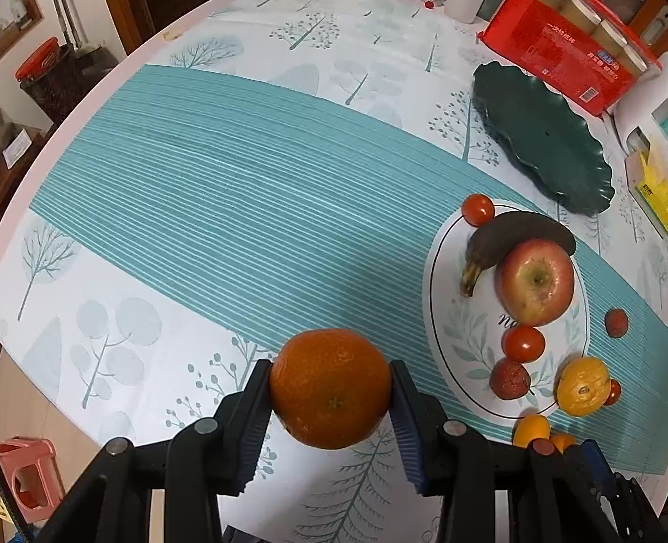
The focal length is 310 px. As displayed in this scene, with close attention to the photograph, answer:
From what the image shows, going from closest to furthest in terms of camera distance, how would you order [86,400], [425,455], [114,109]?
[425,455], [86,400], [114,109]

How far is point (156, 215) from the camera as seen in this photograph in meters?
0.22

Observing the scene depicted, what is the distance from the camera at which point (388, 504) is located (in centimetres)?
17.4

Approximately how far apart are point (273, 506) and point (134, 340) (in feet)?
0.52

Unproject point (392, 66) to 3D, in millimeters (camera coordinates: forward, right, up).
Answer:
(312, 73, 250)

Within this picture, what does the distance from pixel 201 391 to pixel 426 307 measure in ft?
0.57

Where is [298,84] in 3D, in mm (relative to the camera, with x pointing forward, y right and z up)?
(282, -36, 199)

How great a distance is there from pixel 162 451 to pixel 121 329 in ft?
0.56

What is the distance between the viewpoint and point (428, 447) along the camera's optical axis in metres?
0.07

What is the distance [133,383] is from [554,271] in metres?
0.32

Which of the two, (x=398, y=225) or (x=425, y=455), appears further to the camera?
(x=398, y=225)

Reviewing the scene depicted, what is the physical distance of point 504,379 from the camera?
19.3 cm

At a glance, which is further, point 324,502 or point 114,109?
point 114,109

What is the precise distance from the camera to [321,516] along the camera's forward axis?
6.58 inches

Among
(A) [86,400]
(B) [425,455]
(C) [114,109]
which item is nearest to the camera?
(B) [425,455]

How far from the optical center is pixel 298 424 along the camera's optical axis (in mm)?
91

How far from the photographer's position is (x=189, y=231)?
0.22m

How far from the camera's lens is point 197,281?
8.20 inches

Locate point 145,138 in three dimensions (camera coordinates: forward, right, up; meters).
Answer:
(0.243, -0.184, 0.134)

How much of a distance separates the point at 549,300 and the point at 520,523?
0.580 ft

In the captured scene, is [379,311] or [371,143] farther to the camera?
[371,143]

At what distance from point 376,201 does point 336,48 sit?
23.5 cm

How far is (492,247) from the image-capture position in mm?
219
